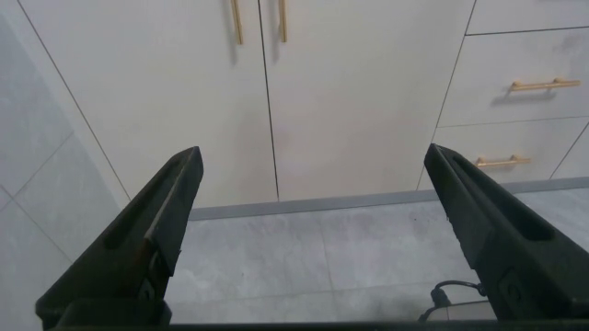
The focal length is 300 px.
Question: What is the range offset of pixel [514, 183] behind pixel [405, 285]? Answer in a sentence.
Answer: It's 153 millimetres farther away.

Question: Find the distance between pixel [456, 264] and the camera. Answer in a sentence.
Answer: Its depth is about 847 millimetres.

Question: Is the gap between the camera and pixel [255, 146] smaller than 1000 millimetres?
Answer: yes

